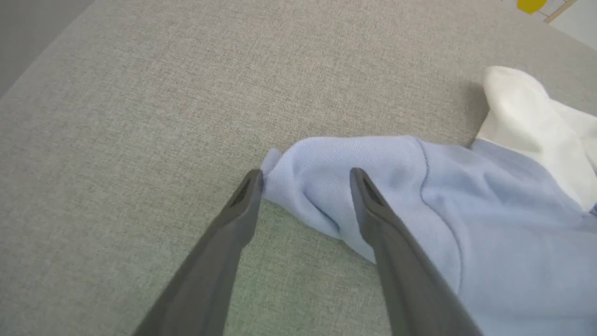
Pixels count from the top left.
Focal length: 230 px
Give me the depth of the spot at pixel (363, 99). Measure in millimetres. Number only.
167
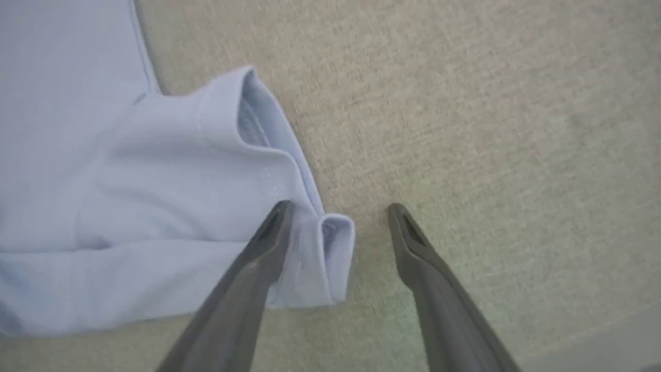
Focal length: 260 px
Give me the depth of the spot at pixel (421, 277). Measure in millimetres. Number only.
73
